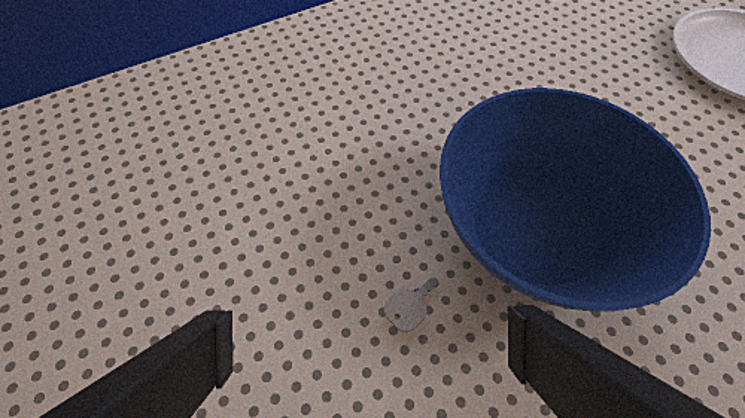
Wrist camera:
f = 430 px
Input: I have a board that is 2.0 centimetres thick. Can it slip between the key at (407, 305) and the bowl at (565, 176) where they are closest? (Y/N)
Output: Y.
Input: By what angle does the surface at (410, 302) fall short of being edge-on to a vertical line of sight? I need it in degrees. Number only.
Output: 89
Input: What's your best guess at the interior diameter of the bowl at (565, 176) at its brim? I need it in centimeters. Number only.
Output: 16.1
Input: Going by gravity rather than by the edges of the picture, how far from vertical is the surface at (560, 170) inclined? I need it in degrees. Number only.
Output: 35
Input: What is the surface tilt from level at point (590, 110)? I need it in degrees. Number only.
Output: 75
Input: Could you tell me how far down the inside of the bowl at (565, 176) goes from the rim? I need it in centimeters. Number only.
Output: 6.5
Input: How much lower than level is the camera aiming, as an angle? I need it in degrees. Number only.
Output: 61
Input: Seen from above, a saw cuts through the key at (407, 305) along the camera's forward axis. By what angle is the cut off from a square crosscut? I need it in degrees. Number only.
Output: 43
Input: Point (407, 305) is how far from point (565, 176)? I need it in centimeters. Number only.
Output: 17.1
